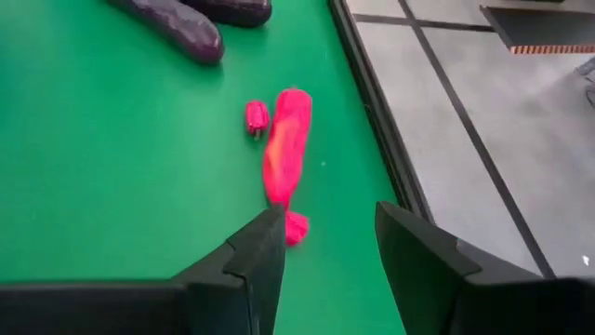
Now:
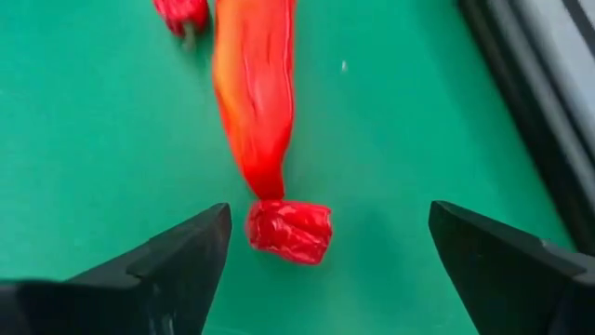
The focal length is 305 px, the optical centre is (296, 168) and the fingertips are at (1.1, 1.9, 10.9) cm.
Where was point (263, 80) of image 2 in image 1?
[290, 161]
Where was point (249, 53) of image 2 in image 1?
[286, 149]
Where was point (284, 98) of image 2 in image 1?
[298, 168]
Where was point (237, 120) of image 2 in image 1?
[275, 175]
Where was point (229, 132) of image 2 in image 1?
[270, 180]
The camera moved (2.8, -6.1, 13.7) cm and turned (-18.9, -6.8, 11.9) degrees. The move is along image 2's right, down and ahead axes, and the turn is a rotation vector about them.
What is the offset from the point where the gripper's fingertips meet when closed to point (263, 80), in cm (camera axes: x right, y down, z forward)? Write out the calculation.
In image 1: (290, 161)
Lens distortion: small
Without the rotation = (290, 161) rotated by (18.9, 6.8, -11.9) degrees = (315, 54)
Shift in x = 315 - 263 = 52 px
Pixels from centre = 315 - 296 = 19 px
Depth = (focal length * move right - pixels from centre * move ahead) / shift = (305 * 2.8 - 19 * 13.7) / 52 = (854 - 260.3) / 52 = 593.7 / 52 = 11.4 cm
Right of the camera = (x - centre x) * depth / focal length = (263 - 296) * 11.4 / 305 = -1.2 cm
Down from the camera = (y - centre y) * depth / focal length = (80 - 168) * 11.4 / 305 = -3.3 cm
Offset = (right, down, depth) - fingertips = (-1.2, -3.3, 11.4) - (1.1, 1.9, 10.9) = (-2.3, -5.2, 0.5) cm
Between the fingers? no
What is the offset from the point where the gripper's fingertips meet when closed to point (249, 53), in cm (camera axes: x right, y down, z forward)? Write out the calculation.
In image 1: (286, 149)
Lens distortion: small
Without the rotation = (286, 149) rotated by (18.9, 6.8, -11.9) degrees = (308, 41)
Shift in x = 308 - 249 = 59 px
Pixels from centre = 308 - 296 = 12 px
Depth = (focal length * move right - pixels from centre * move ahead) / shift = (305 * 2.8 - 12 * 13.7) / 59 = (854 - 164.4) / 59 = 689.6 / 59 = 11.7 cm
Right of the camera = (x - centre x) * depth / focal length = (249 - 296) * 11.7 / 305 = -1.8 cm
Down from the camera = (y - centre y) * depth / focal length = (53 - 168) * 11.7 / 305 = -4.4 cm
Offset = (right, down, depth) - fingertips = (-1.8, -4.4, 11.7) - (1.1, 1.9, 10.9) = (-2.9, -6.3, 0.8) cm
Between the fingers? no
